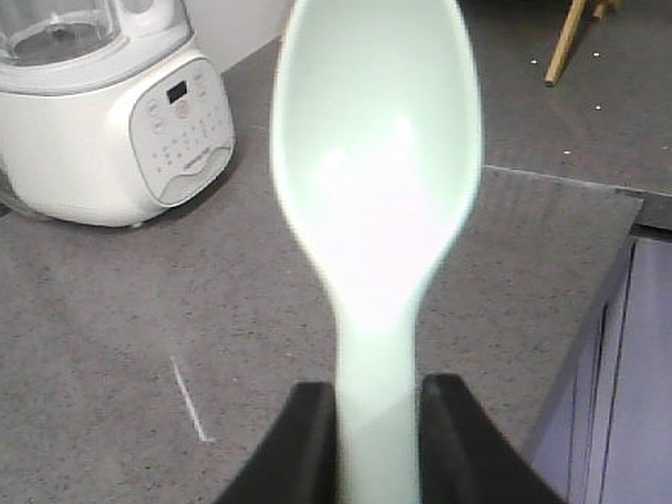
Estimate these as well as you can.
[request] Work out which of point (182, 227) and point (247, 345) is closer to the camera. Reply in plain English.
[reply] Looking at point (182, 227) and point (247, 345), what sits nearer the lens is point (247, 345).
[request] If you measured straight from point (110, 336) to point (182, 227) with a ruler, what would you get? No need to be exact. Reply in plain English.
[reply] From point (110, 336) to point (182, 227) it is 170 millimeters.
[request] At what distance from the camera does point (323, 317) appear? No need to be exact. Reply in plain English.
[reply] Along the camera's viewing axis, point (323, 317) is 677 millimeters out.
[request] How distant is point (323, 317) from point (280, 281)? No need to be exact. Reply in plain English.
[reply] In the real scene, point (280, 281) and point (323, 317) are separated by 73 millimeters, point to point.
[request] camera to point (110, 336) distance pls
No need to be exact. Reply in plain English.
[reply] From the lens, point (110, 336) is about 698 millimeters away.
